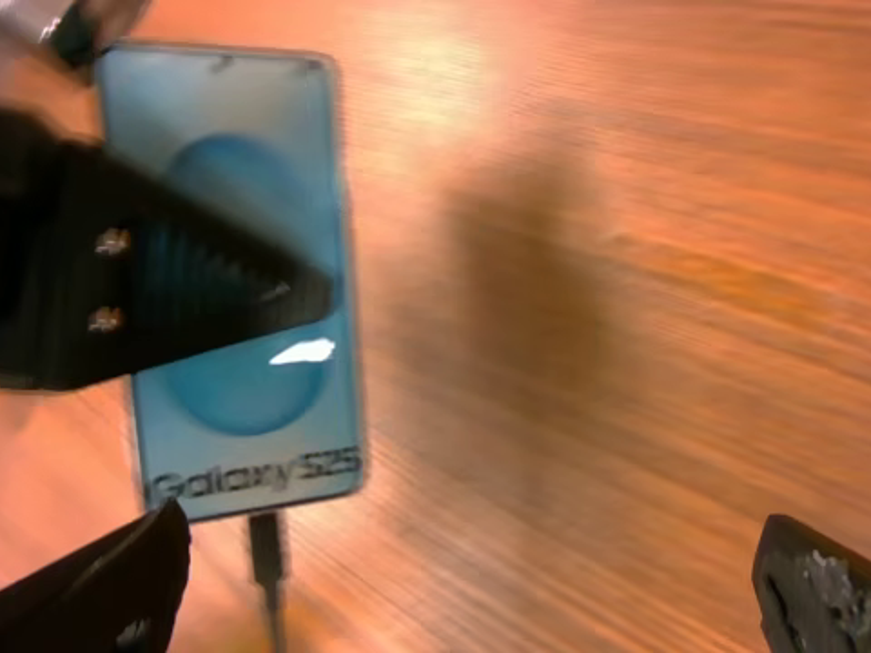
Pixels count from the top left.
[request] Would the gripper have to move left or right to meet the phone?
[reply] left
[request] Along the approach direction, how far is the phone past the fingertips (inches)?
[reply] 4.3
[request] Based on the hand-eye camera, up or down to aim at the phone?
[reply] up
